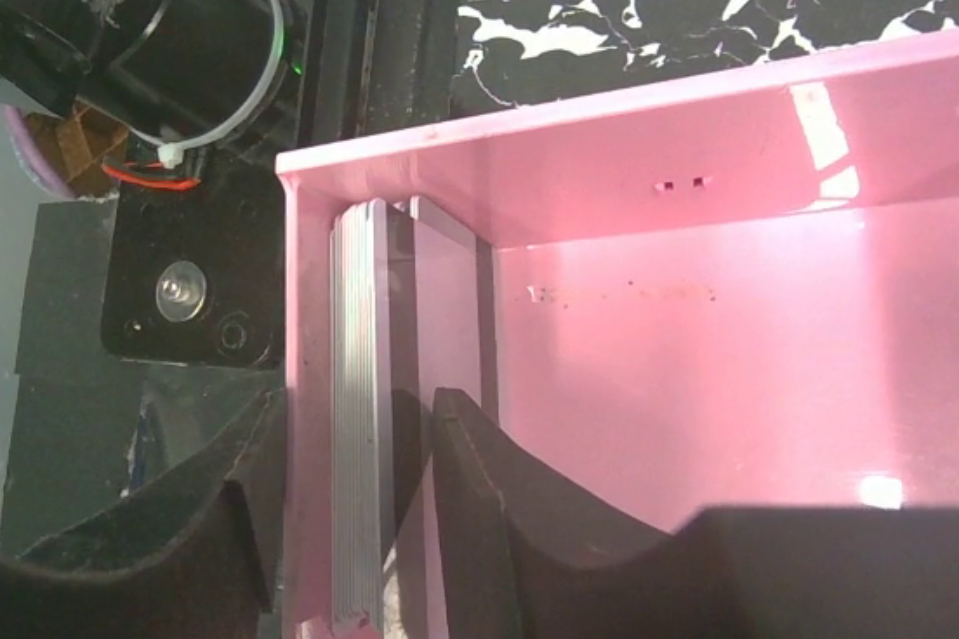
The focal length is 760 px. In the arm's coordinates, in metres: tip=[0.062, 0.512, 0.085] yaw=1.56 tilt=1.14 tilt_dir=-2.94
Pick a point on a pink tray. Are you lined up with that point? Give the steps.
Pink tray: at (796, 237)
Where the gripper would land, going straight down: (331, 395)
Offset right in the picture ≈ 0.092 m
Offset up in the picture ≈ 0.038 m
Picture right, in the arm's axes = (cos(yaw), sin(yaw)) = (cos(1.56), sin(1.56)) = (0.011, 1.000)
Picture up, in the arm's axes = (-sin(yaw), cos(yaw)) = (-1.000, 0.011)
Move = offset right × picture right + offset up × picture up = 0.092 × (0.011, 1.000) + 0.038 × (-1.000, 0.011) = (-0.037, 0.092) m
Goal = tip + move = (0.062, 0.512) + (-0.037, 0.092) = (0.025, 0.604) m
Distance to move = √((-0.037)² + 0.092²) = 0.099 m
Lined up (within 0.02 m)? 0.099 ≥ 0.02, so no
